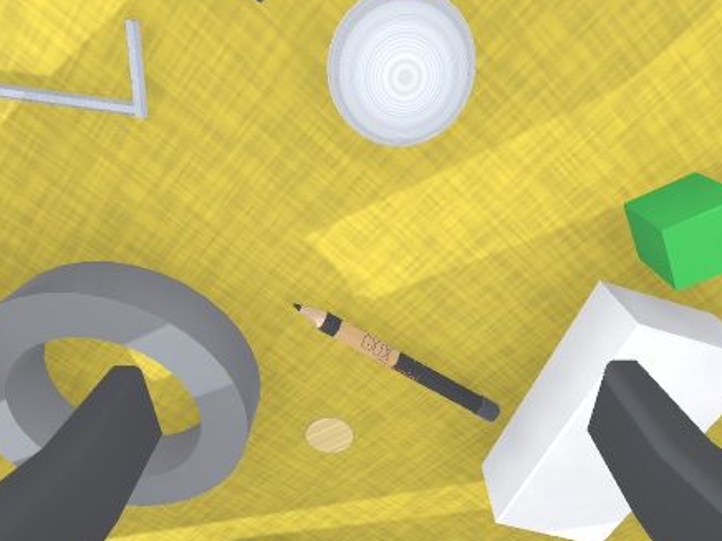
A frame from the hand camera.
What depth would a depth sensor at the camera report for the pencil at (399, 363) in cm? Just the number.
18.6
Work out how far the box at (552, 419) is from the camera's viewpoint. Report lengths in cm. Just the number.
17.9
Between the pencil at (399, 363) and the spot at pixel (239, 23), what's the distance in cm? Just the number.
13.3
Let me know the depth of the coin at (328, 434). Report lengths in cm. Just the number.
21.5
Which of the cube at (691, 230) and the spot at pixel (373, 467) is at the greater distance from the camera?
spot at pixel (373, 467)
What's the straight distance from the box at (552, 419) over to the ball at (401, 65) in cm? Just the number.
14.5
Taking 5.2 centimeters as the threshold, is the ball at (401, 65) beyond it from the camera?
yep
